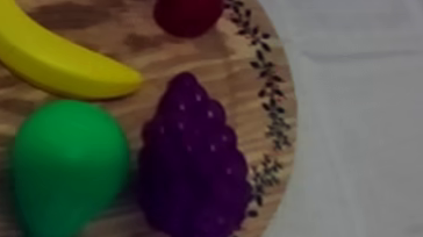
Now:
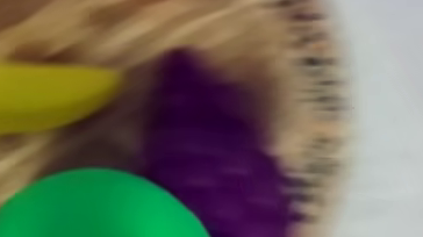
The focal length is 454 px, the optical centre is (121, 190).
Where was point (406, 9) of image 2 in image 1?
[348, 92]
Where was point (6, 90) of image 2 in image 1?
[72, 60]
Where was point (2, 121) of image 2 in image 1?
[62, 80]
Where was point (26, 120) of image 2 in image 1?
[78, 84]
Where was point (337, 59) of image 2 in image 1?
[289, 110]
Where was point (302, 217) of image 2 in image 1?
[245, 209]
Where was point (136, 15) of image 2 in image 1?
[159, 47]
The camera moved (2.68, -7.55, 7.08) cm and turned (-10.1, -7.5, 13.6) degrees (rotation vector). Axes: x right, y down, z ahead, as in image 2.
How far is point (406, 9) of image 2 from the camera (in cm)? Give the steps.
Match in image 1: (348, 92)
Lens distortion: too large to triangulate
Depth by eye: about 22.2 cm
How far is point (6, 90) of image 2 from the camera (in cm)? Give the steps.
Match in image 1: (72, 60)
Lens distortion: too large to triangulate
Depth by eye: about 17.3 cm
